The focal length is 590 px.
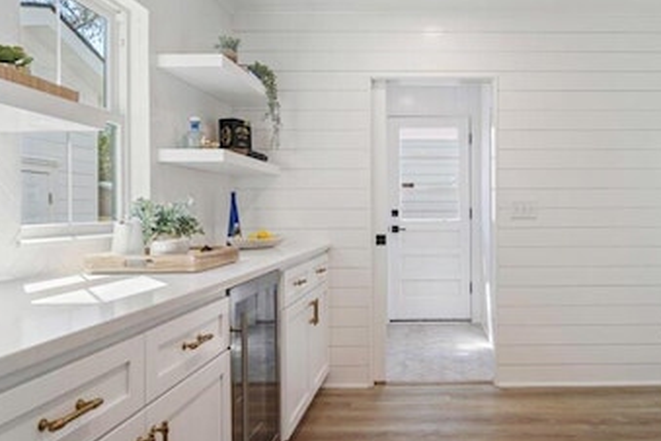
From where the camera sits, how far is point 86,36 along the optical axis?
2.76 meters

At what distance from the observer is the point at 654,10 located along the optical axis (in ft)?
12.0

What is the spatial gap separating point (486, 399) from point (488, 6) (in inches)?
101

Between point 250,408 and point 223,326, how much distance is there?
1.55 ft

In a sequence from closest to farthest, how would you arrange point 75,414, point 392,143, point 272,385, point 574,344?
1. point 75,414
2. point 272,385
3. point 574,344
4. point 392,143

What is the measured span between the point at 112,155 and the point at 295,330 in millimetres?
1198

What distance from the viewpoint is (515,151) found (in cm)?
386

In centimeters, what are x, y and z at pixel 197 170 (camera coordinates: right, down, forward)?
(-73, -29, 359)

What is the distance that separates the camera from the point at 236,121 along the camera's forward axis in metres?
3.73

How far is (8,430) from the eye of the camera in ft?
3.45

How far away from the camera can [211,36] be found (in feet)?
12.4

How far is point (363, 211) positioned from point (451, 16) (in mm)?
1470

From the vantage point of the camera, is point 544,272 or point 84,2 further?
point 544,272

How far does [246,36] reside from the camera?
13.7ft

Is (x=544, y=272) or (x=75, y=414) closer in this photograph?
(x=75, y=414)

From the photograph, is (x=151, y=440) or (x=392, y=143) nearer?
(x=151, y=440)

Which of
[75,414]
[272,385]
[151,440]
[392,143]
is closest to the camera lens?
[75,414]

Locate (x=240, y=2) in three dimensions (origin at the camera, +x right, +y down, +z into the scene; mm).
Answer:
(-556, -1436, 4022)

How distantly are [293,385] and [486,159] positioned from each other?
11.5 feet

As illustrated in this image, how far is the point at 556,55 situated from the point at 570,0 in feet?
1.22

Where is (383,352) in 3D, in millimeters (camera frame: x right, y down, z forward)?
(391, 917, 4111)

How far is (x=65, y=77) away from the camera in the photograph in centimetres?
260

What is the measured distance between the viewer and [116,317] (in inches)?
52.3
